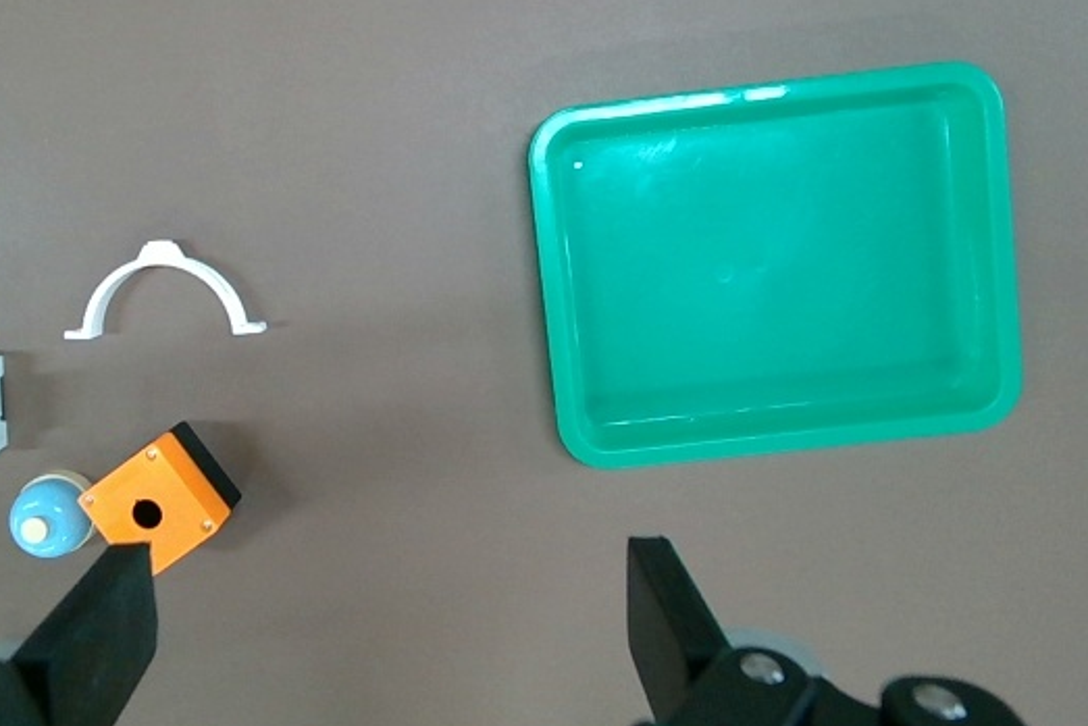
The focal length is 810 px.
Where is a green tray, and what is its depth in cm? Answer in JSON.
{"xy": [1001, 238], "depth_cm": 56.0}
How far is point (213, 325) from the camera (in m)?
0.618
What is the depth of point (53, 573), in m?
0.640
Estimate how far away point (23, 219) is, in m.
0.617
